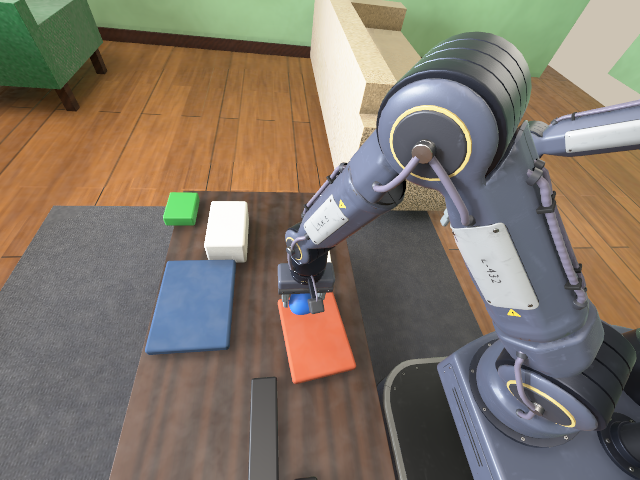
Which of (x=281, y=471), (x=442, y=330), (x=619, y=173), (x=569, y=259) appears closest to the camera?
(x=569, y=259)

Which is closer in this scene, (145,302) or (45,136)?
(145,302)

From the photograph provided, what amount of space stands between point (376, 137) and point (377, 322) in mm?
1116

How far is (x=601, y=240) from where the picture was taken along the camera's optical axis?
1.794 metres

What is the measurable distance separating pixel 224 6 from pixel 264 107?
1148 millimetres

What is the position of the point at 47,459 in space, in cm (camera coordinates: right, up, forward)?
(-79.9, -64.4, 87.5)

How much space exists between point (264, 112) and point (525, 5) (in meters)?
2.768

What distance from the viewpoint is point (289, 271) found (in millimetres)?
583

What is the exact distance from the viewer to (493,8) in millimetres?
2842

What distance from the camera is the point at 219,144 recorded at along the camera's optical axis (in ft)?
6.368

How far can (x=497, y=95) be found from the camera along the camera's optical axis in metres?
0.180

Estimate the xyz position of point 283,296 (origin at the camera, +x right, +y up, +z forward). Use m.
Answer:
(-0.077, -0.120, 0.633)

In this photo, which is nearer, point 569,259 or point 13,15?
point 569,259

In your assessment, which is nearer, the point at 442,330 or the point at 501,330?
the point at 501,330

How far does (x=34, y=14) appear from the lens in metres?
1.713

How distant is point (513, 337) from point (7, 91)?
10.176ft

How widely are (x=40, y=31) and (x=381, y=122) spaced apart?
93.77 inches

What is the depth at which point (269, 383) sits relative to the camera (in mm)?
693

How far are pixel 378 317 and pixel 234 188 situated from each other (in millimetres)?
1056

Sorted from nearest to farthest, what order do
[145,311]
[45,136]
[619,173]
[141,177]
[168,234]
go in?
[145,311] < [168,234] < [141,177] < [45,136] < [619,173]

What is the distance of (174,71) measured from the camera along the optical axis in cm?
248.8

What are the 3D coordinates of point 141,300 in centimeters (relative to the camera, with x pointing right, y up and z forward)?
(-72.3, -24.5, 120.8)

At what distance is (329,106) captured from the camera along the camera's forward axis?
179.4cm
